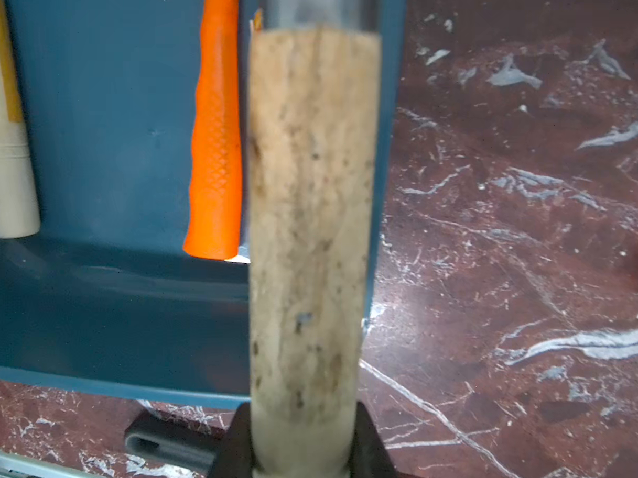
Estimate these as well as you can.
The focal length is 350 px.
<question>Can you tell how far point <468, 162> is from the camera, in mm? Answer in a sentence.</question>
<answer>The depth of point <468, 162> is 196 mm.</answer>
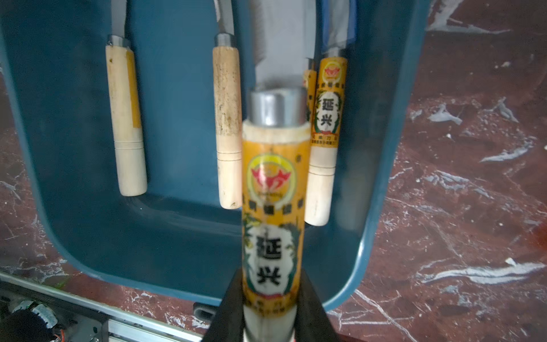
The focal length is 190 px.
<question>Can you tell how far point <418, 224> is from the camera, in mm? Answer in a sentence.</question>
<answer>The depth of point <418, 224> is 185 mm.</answer>
